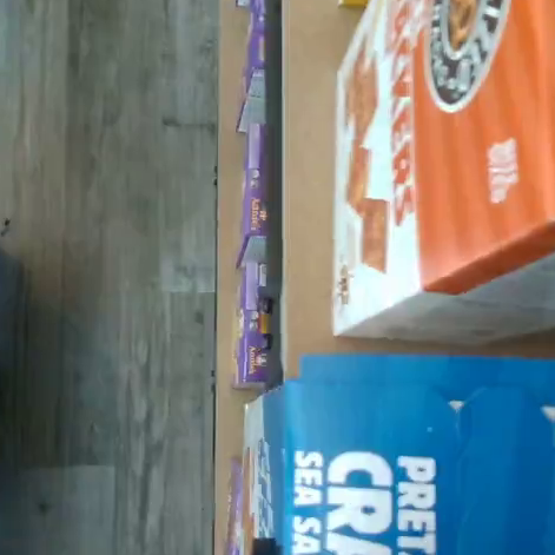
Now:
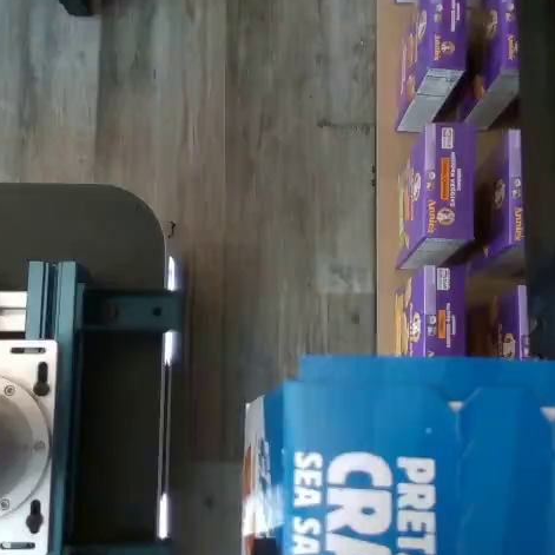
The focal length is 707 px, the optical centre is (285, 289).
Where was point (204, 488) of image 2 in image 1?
[36, 493]
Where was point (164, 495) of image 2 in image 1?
out of view
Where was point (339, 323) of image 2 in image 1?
[182, 322]
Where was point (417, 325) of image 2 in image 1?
[242, 321]
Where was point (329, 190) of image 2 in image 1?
[173, 189]
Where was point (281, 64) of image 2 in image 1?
[124, 60]
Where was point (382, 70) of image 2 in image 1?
[224, 71]
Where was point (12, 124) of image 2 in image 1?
out of view
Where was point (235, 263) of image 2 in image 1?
[74, 261]
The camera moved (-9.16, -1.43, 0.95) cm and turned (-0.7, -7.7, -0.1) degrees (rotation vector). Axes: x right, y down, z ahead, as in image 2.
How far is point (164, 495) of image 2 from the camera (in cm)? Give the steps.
Same point in image 1: out of view, so can't triangulate
Depth by eye ≈ 72.4 cm
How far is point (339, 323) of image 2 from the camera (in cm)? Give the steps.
Same point in image 1: (182, 322)
Lens distortion: small
Corrected for the turn = (182, 322) rotated by (0.7, 7.7, 0.1) degrees = (278, 313)
Disparity in x = 278 − 339 = -61 px
Pixels from centre = 278 − 285 = -7 px
Depth = (focal length × move right − pixels from centre × move ahead) / disparity = (707 × (-9.16) − (-7) × 0.95) / (-61) = (-6476.12 − (-6.65)) / (-61) = -6469.47 / (-61) = 106.1 cm
